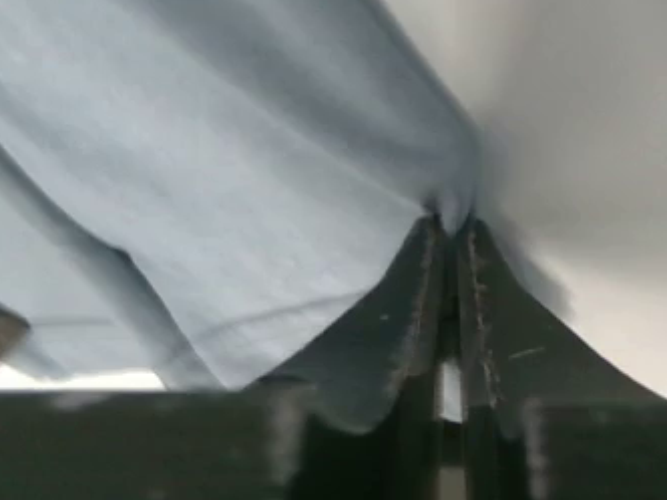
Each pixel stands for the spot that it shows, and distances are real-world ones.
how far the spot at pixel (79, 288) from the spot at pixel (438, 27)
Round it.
about 16 cm
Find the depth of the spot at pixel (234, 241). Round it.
about 20 cm
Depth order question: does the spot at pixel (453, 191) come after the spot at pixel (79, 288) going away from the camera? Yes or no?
no
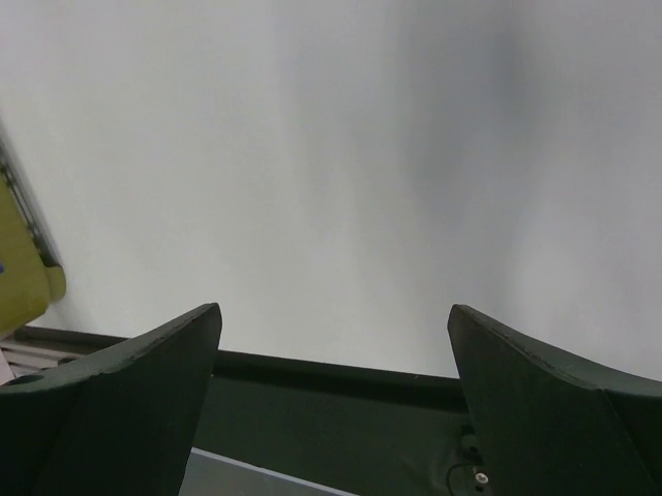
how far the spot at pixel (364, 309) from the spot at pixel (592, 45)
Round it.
about 24 cm
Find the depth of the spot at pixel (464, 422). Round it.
about 34 cm
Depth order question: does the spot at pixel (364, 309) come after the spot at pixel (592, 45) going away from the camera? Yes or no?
yes
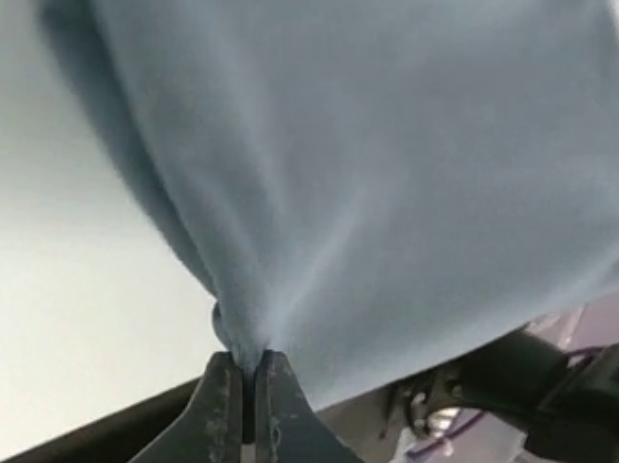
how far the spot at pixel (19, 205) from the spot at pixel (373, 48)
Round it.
about 14 cm
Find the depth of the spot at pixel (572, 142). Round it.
about 30 cm
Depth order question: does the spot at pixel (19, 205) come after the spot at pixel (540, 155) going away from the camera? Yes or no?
no
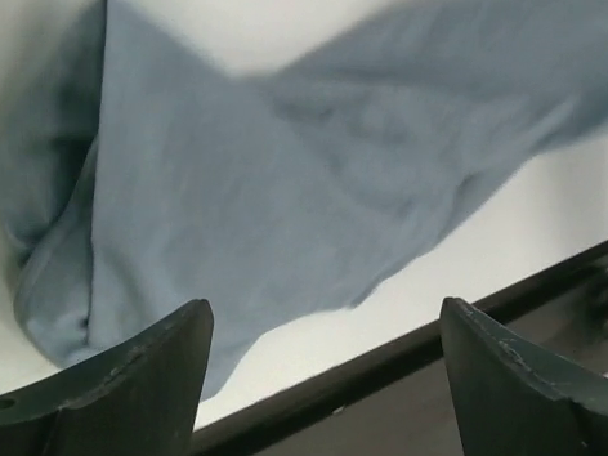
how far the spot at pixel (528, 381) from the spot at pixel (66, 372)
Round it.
about 8 cm
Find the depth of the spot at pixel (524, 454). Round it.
about 8 cm
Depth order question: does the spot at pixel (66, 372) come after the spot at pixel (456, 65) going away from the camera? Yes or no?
no
